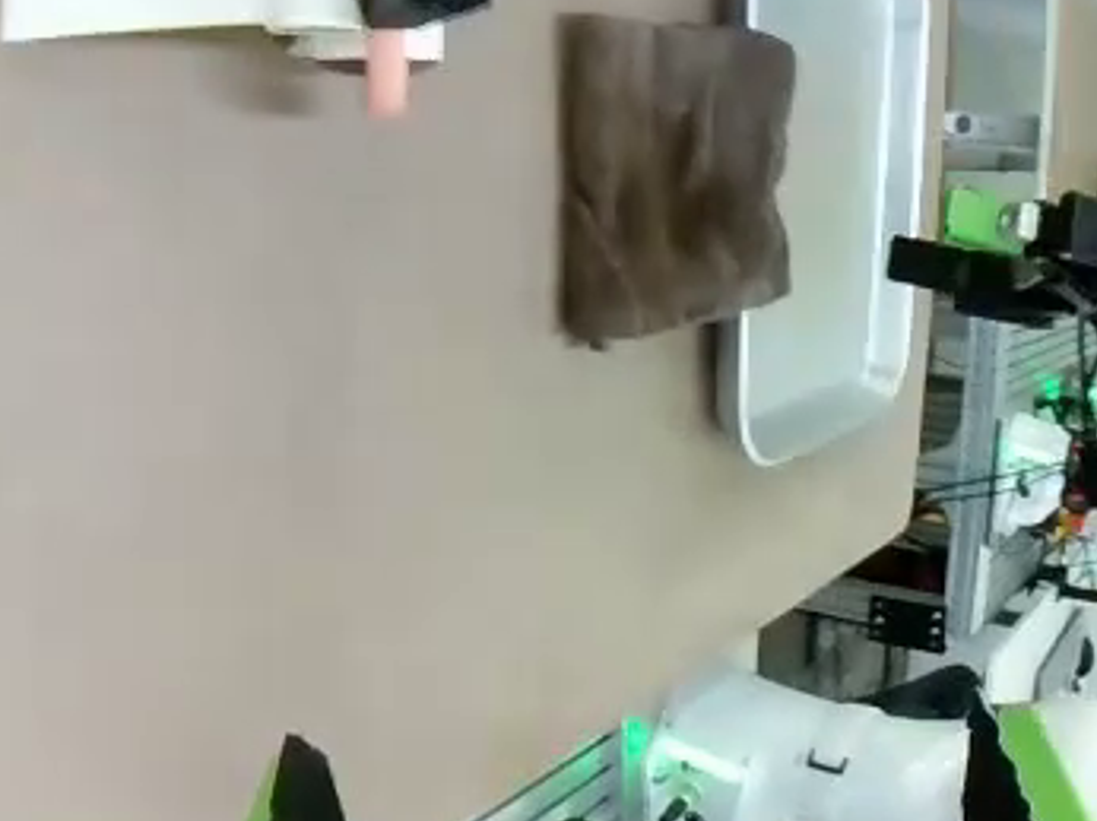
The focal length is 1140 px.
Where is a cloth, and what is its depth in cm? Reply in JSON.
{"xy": [673, 106], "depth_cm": 55.9}
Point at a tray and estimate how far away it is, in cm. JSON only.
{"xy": [813, 366], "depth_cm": 80.9}
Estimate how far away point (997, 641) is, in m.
2.092
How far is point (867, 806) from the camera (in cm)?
90.0
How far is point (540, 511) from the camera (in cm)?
55.4
